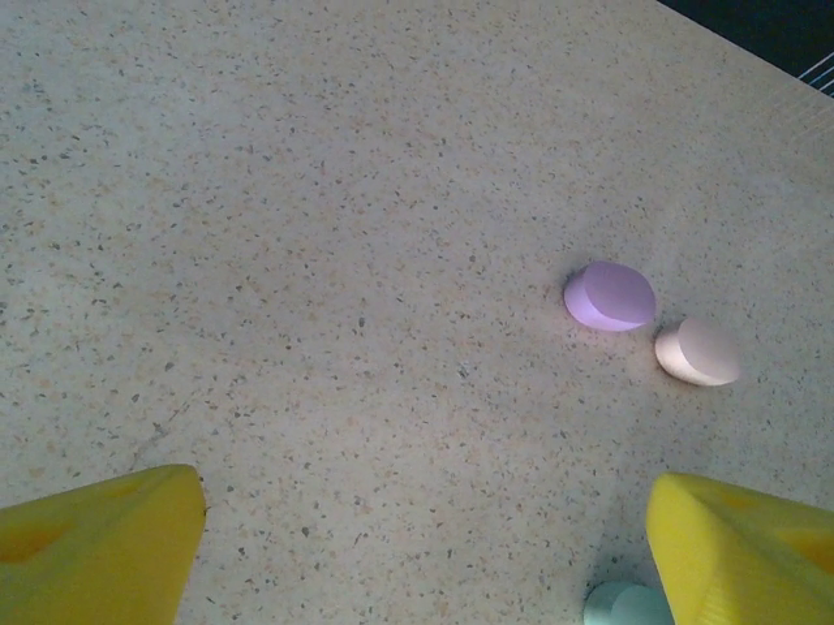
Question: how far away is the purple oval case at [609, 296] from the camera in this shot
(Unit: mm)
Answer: The camera is 314 millimetres from the purple oval case at [609, 296].

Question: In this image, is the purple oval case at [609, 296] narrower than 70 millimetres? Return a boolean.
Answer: True

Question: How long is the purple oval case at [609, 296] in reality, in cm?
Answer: My estimate is 6.1 centimetres.

